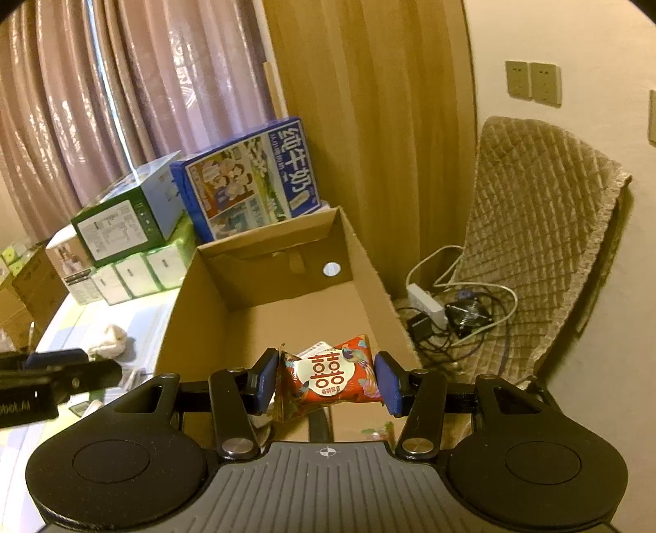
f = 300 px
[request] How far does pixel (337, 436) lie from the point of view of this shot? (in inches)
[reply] 11 in.
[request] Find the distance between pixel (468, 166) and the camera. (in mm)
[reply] 773 mm.
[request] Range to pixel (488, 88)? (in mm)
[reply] 584 mm.
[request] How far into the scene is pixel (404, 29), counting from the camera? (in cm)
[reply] 53 cm.
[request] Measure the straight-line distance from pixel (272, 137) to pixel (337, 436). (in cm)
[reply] 54 cm.
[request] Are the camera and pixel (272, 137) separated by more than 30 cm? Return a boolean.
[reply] True
